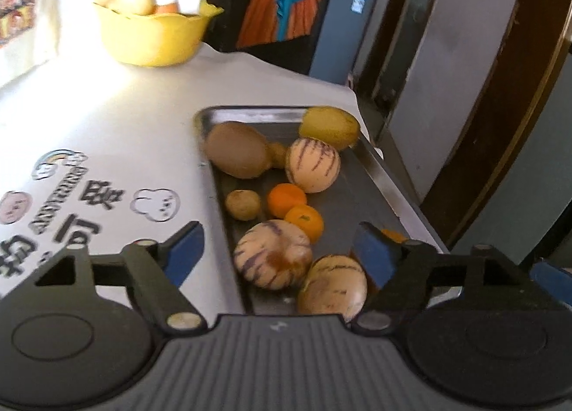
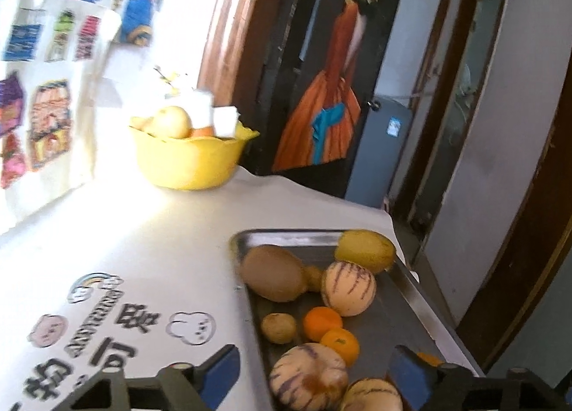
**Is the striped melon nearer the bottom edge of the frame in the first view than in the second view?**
no

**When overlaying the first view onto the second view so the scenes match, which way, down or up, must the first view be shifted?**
down

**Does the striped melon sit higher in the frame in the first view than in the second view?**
yes

